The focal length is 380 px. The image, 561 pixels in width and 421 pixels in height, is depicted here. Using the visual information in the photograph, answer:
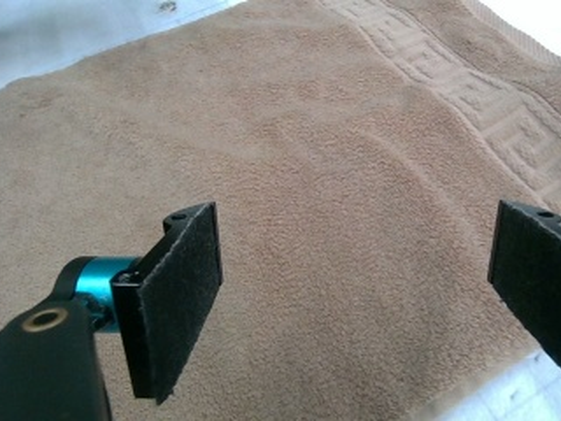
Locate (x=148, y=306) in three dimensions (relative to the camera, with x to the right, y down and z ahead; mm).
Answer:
(-23, 17, 70)

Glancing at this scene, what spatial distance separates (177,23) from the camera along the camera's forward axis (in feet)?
1.138

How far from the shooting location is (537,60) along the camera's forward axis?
9.42 inches

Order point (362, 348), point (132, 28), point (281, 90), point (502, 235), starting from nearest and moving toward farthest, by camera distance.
point (502, 235)
point (362, 348)
point (281, 90)
point (132, 28)

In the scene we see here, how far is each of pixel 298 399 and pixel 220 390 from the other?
0.035 m

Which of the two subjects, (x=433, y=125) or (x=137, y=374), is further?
(x=433, y=125)

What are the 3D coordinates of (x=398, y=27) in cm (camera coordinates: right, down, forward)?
(9.2, -14.2, 28.6)

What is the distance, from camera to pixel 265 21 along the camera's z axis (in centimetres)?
32.2

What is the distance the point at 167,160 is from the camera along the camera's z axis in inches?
9.91

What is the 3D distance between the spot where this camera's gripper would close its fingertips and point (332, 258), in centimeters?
8.1

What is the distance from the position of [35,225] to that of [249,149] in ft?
0.446

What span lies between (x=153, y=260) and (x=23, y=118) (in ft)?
0.973

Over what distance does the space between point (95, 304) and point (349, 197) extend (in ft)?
0.486

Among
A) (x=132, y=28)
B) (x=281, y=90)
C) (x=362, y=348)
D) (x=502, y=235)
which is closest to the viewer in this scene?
(x=502, y=235)

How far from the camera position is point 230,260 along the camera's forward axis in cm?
20.1

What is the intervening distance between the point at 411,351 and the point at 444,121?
0.137m

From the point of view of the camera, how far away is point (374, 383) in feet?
0.508

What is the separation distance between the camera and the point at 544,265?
0.256 ft

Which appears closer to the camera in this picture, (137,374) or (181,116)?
(137,374)

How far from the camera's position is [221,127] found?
25.9 cm

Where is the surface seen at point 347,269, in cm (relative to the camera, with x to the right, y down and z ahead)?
(3.3, 2.9, 18.5)

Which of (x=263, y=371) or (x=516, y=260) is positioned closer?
(x=516, y=260)

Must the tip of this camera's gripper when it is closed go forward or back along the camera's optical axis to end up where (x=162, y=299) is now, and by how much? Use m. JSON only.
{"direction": "back", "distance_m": 0.036}

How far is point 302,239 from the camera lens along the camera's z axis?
0.652ft

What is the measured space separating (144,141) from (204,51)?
0.098m

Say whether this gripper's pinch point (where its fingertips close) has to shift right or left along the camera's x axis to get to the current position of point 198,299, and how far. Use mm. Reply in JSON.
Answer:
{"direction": "left", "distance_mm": 38}

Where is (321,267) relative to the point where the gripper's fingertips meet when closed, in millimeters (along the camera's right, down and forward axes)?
(2, 22, 77)
